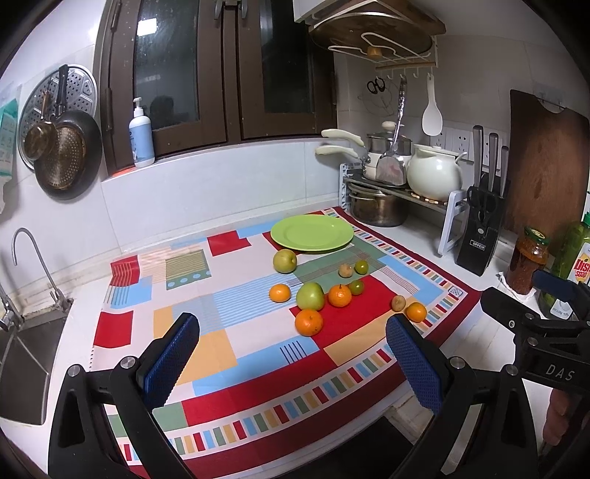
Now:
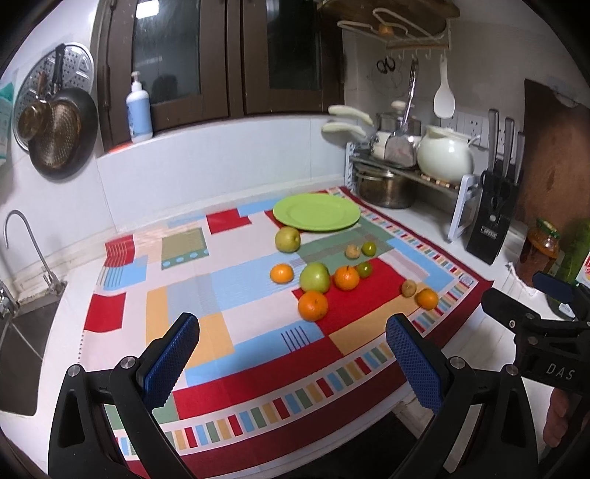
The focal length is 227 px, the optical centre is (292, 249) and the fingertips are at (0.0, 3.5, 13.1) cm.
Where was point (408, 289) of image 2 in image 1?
[398, 304]
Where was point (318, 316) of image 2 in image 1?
[314, 331]
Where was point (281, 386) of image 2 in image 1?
[281, 394]
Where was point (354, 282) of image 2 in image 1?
[347, 300]
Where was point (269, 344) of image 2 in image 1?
[269, 357]
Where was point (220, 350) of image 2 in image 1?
[225, 363]
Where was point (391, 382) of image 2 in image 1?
[381, 389]
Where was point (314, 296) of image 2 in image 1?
[309, 313]
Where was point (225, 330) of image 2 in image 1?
[229, 345]
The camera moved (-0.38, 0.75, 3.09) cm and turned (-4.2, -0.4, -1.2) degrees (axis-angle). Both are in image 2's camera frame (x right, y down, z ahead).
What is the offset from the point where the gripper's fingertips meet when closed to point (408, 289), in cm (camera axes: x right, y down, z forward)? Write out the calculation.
Same point in image 1: (398, 304)
Lens distortion: too large to triangulate
Depth ≈ 31.8 cm
Right of the camera ≈ 18.2 cm
Down from the camera ≈ 6.1 cm
Offset = (right, down, depth) - fingertips = (18.2, 6.1, 31.8) - (0.0, 3.5, 13.1) = (18.2, 2.6, 18.7) cm
Between the fingers? no
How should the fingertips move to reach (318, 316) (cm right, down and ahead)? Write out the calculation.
Same point in image 1: (314, 331)
Lens distortion: small
With the camera's turn undone = (314, 331) rotated by (4.2, 0.4, 1.2) degrees = (314, 313)
Disparity in x = 314 - 318 = -4 px, too small to triangulate
Depth ≈ 28.7 cm
Right of the camera ≈ 3.5 cm
Down from the camera ≈ 8.7 cm
Offset = (right, down, depth) - fingertips = (3.5, 8.7, 28.7) - (0.0, 3.5, 13.1) = (3.5, 5.2, 15.6) cm
Between the fingers? no
